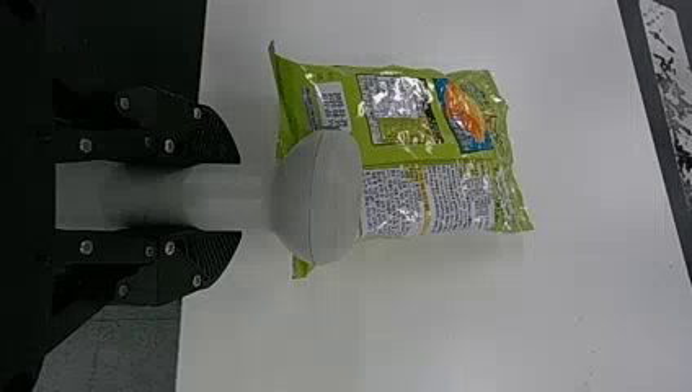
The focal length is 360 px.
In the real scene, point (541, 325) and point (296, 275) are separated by 25.7 cm, point to point.
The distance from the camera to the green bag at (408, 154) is 27.0 cm.
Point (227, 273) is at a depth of 25.4 cm.
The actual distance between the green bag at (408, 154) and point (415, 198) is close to 3.4 cm.
